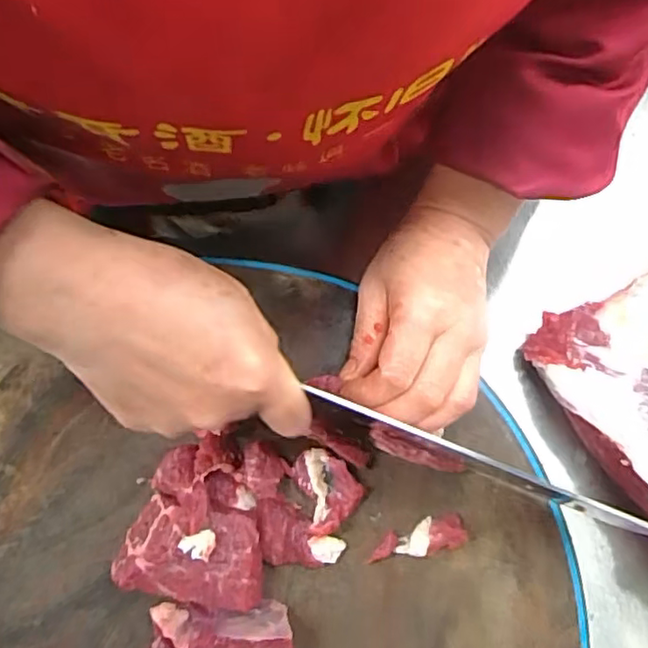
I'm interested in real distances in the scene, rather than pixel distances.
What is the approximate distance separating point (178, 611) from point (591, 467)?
265 mm

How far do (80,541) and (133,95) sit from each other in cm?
24.5

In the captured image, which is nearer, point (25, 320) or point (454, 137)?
point (25, 320)

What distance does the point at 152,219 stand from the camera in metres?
0.386

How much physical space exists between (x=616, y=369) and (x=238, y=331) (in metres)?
0.243

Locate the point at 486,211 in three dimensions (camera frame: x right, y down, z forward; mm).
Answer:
(85, -59, 329)

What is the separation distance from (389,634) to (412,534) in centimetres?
5.3

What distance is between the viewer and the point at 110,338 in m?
0.236

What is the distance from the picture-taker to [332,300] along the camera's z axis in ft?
1.171

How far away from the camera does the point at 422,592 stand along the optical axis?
13.08 inches

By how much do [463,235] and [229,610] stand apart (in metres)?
0.226

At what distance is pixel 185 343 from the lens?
24.2 centimetres

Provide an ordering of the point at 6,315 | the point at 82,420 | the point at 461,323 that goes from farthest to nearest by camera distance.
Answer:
the point at 82,420 → the point at 461,323 → the point at 6,315

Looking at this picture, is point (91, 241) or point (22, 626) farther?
point (22, 626)

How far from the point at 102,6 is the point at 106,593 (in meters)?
0.291

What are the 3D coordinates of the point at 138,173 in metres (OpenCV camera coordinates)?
(-0.083, -0.068, 0.282)

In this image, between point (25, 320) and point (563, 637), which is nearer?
point (25, 320)

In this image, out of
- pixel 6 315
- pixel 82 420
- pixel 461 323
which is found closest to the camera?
pixel 6 315

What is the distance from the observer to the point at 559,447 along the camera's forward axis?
415 mm

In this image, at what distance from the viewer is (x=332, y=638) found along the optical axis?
32.6 centimetres

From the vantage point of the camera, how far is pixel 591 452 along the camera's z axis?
0.398 m

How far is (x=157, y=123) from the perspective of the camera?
221 mm

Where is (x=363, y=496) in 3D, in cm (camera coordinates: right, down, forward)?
(2.2, 9.4, 34.1)
